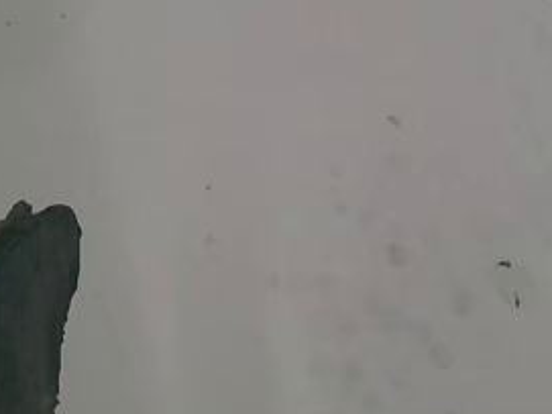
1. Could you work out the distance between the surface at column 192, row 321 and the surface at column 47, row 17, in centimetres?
8.2 centimetres
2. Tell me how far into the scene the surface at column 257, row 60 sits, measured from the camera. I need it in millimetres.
223 millimetres
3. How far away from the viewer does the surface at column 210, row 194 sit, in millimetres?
204 millimetres
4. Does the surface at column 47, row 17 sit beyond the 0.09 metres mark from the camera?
yes
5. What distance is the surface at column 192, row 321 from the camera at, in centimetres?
19.0 centimetres
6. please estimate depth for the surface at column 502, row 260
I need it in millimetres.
241 millimetres
